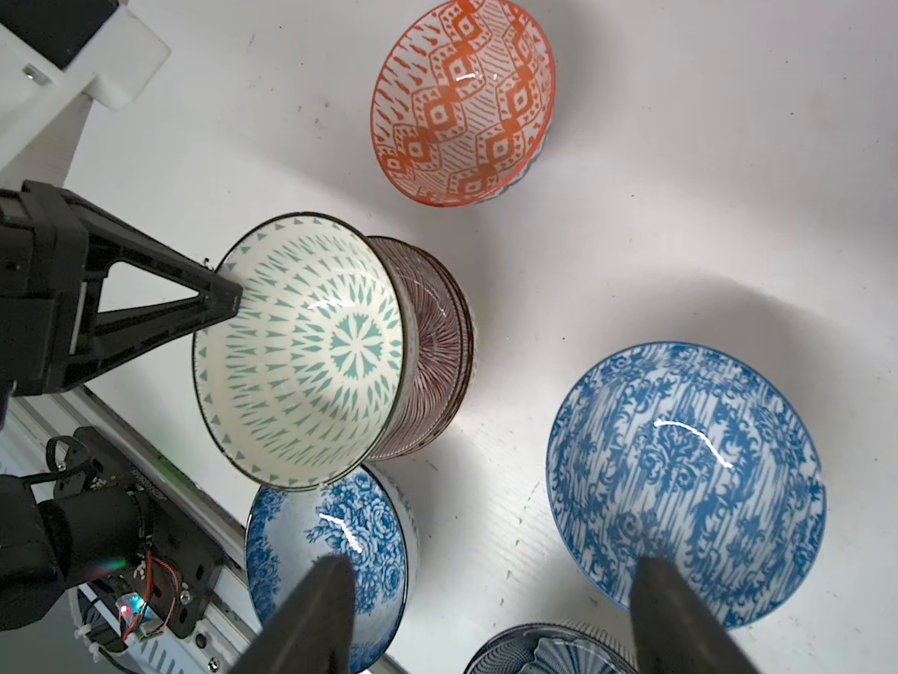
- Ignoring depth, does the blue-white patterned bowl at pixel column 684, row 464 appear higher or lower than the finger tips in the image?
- Higher
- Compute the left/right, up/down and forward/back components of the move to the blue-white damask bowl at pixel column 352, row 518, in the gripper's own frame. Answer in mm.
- 88 mm left, 194 mm down, 183 mm forward
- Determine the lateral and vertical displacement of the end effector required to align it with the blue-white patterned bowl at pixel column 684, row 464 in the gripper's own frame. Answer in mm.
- 107 mm right, 110 mm down
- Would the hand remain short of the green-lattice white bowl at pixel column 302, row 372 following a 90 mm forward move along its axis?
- Yes
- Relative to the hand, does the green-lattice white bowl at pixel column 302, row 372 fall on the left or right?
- Left
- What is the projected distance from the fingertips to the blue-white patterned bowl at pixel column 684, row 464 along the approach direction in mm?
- 145 mm
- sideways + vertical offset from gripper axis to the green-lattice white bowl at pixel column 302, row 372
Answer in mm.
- 98 mm left, 73 mm down
